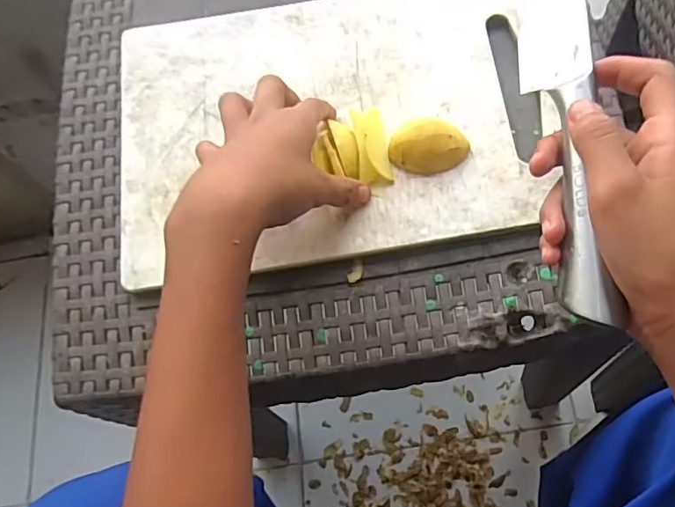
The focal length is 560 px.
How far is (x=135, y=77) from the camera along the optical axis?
502 millimetres

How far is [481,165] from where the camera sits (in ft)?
1.36

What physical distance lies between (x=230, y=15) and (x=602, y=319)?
402mm

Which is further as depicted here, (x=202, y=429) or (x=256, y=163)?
(x=256, y=163)

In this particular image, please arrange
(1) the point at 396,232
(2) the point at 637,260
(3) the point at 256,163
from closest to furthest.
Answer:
(2) the point at 637,260, (3) the point at 256,163, (1) the point at 396,232

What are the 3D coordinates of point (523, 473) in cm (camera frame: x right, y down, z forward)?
(26.2, 31.1, 72.4)

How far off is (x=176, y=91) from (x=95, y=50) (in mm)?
102

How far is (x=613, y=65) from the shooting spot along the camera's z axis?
28.1 centimetres

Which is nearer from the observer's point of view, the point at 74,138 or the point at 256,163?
the point at 256,163

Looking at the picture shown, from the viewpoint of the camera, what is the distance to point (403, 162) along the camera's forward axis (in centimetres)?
41.9

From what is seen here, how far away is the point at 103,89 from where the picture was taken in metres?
0.52

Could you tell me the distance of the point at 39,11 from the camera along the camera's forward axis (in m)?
0.66

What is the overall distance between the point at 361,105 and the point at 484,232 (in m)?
0.14

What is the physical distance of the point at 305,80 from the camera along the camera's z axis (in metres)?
0.47

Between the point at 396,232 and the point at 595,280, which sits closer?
the point at 595,280

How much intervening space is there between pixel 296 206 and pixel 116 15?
0.32m

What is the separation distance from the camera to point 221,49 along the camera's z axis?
0.50 meters

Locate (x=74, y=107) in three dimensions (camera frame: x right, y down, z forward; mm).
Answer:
(-210, -115, 513)

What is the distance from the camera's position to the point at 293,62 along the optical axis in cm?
48.1

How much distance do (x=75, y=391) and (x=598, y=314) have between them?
0.35 meters

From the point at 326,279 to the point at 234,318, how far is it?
0.397 ft

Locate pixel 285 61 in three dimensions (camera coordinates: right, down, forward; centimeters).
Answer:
(-3.7, -15.1, 48.3)

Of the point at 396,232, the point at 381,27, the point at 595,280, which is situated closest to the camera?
the point at 595,280
